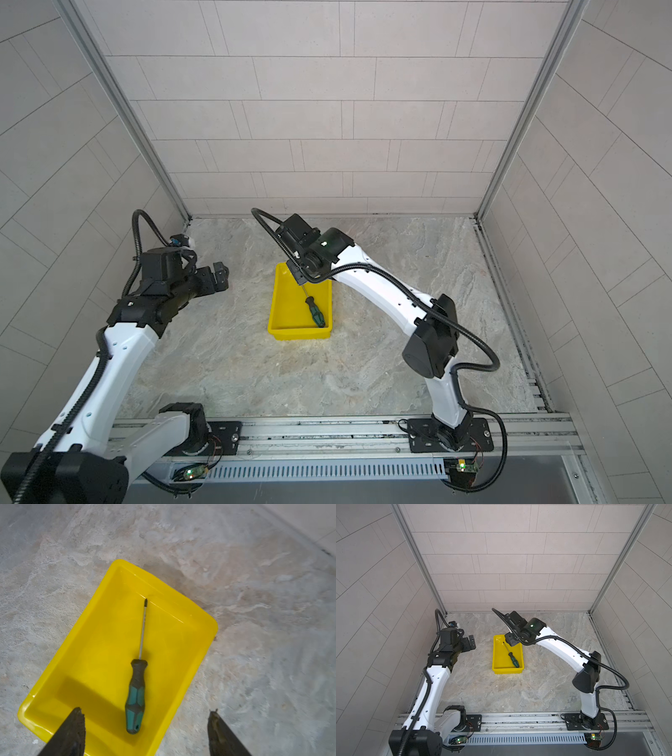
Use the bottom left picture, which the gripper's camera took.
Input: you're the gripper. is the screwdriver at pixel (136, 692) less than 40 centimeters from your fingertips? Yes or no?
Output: yes
